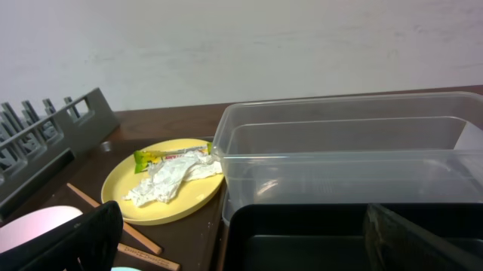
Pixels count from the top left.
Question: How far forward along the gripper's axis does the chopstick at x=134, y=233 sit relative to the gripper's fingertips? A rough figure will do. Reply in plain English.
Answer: Along the tool axis, the chopstick at x=134, y=233 sits beyond the tool tip by 0.15 m.

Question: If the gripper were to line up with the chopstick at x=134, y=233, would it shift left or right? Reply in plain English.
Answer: Horizontally, the chopstick at x=134, y=233 is offset from the gripper to the left.

